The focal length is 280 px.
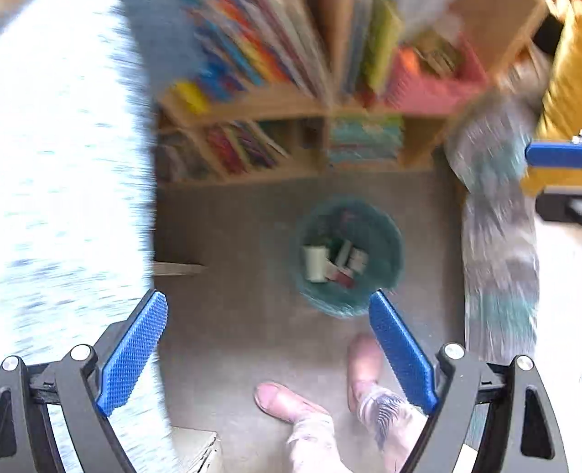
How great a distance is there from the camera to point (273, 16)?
0.911ft

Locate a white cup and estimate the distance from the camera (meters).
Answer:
(315, 262), 0.710 meters

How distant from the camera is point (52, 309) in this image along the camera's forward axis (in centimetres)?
12.0

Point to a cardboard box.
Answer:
(203, 471)

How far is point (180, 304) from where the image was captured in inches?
31.77

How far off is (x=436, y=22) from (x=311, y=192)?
23.58 inches

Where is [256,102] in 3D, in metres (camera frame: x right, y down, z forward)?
(-0.064, -0.256, 0.492)

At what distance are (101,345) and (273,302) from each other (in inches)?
29.78

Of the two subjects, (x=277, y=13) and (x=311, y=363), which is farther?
(x=311, y=363)

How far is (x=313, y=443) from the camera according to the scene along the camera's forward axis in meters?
0.483

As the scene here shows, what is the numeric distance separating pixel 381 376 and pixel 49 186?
2.907 ft

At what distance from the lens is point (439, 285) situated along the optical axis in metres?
0.793

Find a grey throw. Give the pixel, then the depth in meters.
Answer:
(495, 220), 0.532 meters

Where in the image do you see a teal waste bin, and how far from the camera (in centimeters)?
(381,257), 66.0 centimeters

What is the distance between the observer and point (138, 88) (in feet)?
0.746

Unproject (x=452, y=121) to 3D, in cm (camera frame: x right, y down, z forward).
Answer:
(36.4, -24.7, 51.1)

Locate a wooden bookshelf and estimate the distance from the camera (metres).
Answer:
(313, 111), 0.492 metres

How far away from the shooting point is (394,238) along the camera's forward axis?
58.2 cm

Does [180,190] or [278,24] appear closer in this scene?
[278,24]

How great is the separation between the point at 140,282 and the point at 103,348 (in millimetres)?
187

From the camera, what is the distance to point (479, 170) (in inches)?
22.73

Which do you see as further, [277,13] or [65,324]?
[277,13]
